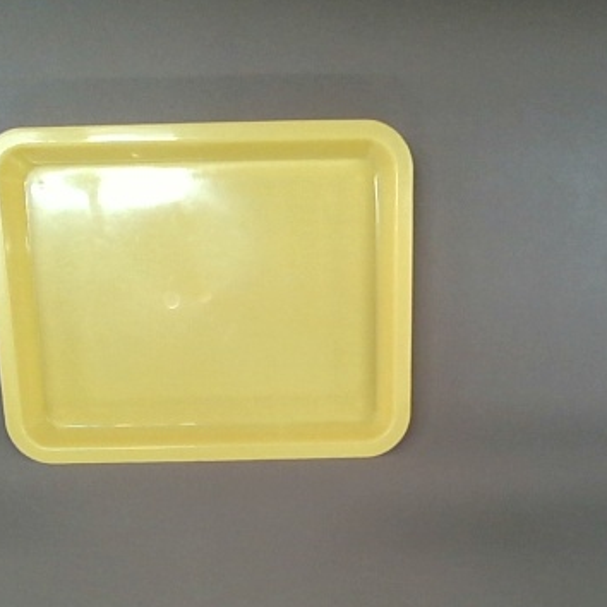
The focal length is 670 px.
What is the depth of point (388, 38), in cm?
51.5
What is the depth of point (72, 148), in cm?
50.8
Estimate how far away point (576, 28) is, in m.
0.51
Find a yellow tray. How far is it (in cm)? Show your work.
Pixel: (199, 290)
Edge pixels: (195, 124), (203, 460)
Span in pixels = sqrt((203 - 195)^2 + (460 - 124)^2) = 336 px
True span: about 26.6 cm
Distance = focal length * true span / span in pixels = 670 * 26.6 / 336 = 53.0 cm
